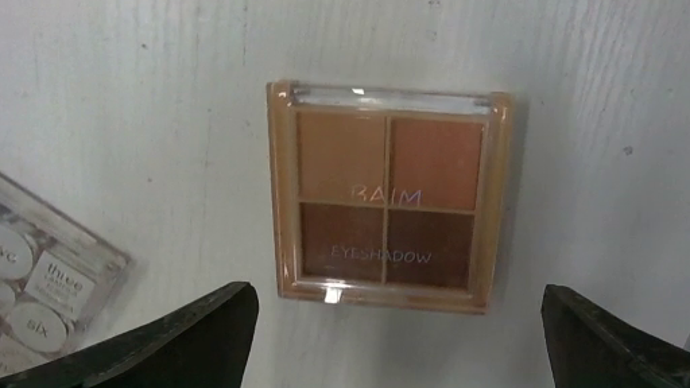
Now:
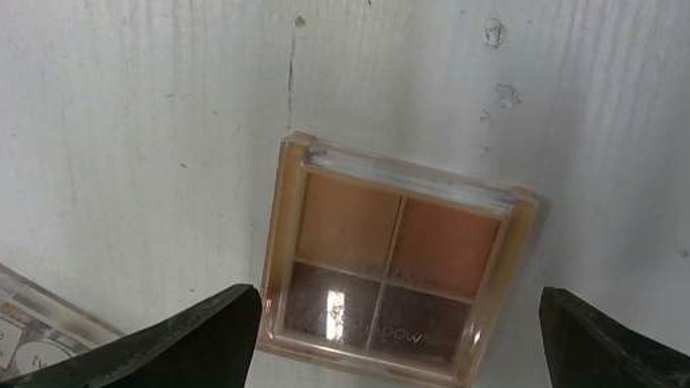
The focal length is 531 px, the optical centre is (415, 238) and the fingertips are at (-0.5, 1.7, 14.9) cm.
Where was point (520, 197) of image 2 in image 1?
[498, 100]
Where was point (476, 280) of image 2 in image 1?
[472, 190]
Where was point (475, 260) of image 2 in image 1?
[467, 169]
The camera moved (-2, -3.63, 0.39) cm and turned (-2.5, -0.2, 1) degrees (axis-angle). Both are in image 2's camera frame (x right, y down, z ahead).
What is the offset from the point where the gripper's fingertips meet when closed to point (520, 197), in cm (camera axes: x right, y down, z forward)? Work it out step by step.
In image 1: (498, 100)
Lens distortion: small
Corrected for the turn = (498, 100) rotated by (2.5, 0.2, -1) degrees = (498, 73)
Parallax in y = 73 − 197 = -124 px
Pixels from centre = 73 − 238 = -165 px
Depth = (focal length × move down − pixels from centre × move ahead) ÷ parallax = (531 × (-3.63) − (-165) × 0.39) ÷ (-124) = (-1927.53 − (-64.35)) ÷ (-124) = -1863.18 ÷ (-124) = 15.0 cm
Right of the camera = (x − centre x) × depth ÷ focal length = (520 − 415) × 15.0 ÷ 531 = 3.0 cm
Down from the camera = (y − centre y) × depth ÷ focal length = (197 − 238) × 15.0 ÷ 531 = -1.2 cm
Offset = (right, down, depth) − fingertips = (3.0, -1.2, 15.0) − (-0.5, 1.7, 14.9) = (3.5, -2.9, 0.1) cm
Between the fingers? no
